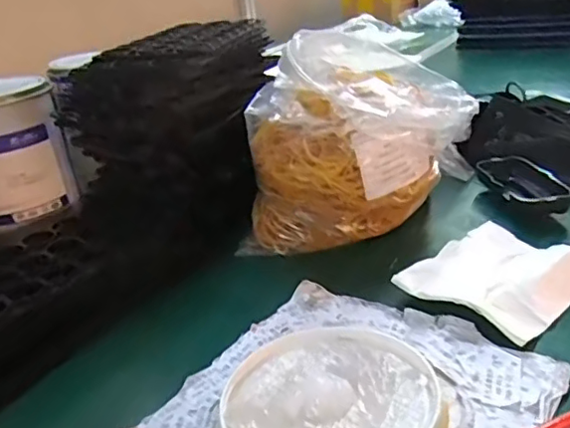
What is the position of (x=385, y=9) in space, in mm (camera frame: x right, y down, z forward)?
(310, -631, 1760)

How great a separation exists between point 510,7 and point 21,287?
1176 mm

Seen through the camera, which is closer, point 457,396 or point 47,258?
point 457,396

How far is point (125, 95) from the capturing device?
0.469 meters

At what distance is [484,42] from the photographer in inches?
49.98

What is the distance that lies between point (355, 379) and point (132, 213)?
0.817 feet

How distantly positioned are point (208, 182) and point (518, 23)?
3.256 ft

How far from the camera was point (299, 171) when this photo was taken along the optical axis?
46.8 cm

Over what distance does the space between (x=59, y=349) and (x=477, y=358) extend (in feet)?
0.890

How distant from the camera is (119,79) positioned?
0.463 metres

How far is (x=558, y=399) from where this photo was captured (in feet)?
1.025

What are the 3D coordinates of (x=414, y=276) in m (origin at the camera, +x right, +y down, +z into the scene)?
(0.095, 0.046, 0.418)

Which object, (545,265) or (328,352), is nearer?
(328,352)

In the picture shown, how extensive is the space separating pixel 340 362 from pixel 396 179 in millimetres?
186

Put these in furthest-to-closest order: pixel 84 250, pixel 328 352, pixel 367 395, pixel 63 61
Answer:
1. pixel 63 61
2. pixel 84 250
3. pixel 328 352
4. pixel 367 395

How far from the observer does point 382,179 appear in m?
0.472

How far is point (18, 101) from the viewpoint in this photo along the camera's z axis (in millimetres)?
507

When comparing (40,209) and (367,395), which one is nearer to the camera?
(367,395)

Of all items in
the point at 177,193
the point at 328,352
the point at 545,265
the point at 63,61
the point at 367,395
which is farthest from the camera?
the point at 63,61

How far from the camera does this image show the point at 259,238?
51.7 centimetres

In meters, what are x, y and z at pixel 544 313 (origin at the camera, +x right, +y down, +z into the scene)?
(0.175, 0.067, 0.379)

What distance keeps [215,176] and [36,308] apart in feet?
0.636

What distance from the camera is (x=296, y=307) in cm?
42.0
